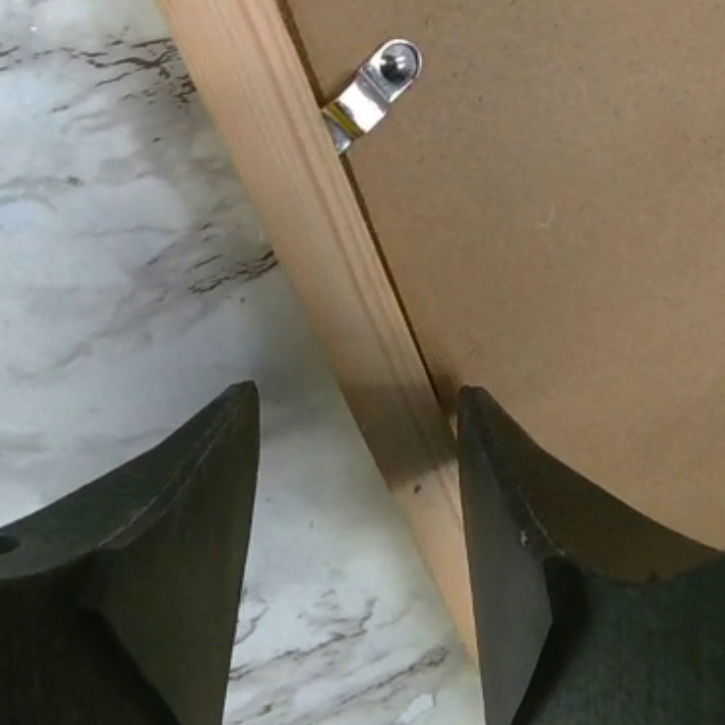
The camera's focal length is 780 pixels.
Operator: how far is the small metal clip @ column 393, row 67 in front of gripper along the direction its pointing
(in mm)
Robot: 29 mm
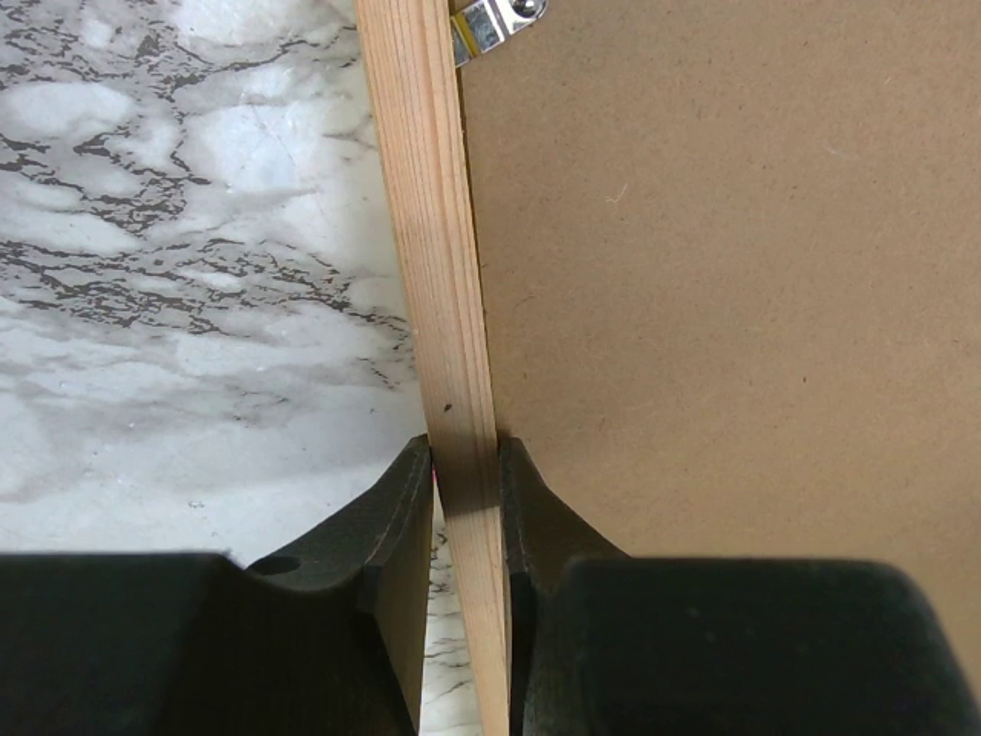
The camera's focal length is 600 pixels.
Operator: how far is the small metal clip @ column 485, row 23 in front of gripper along the direction its pointing
(in mm)
Robot: 39 mm
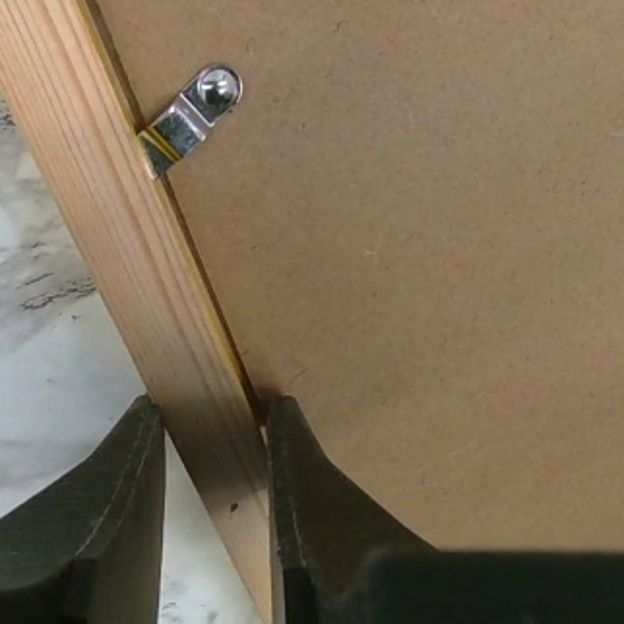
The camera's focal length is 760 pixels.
Operator: how far is the small metal clip @ column 210, row 95 in front of gripper along the direction its pointing
(in mm)
Robot: 25 mm
